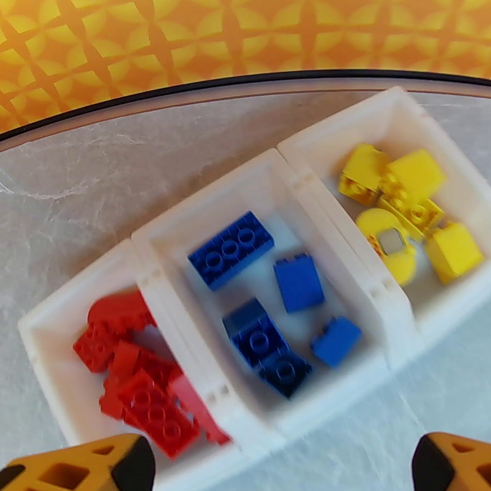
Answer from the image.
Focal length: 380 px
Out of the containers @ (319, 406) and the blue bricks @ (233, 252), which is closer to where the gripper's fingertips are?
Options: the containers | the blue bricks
the containers

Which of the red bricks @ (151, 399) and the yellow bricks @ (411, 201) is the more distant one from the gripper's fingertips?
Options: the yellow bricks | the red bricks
the yellow bricks

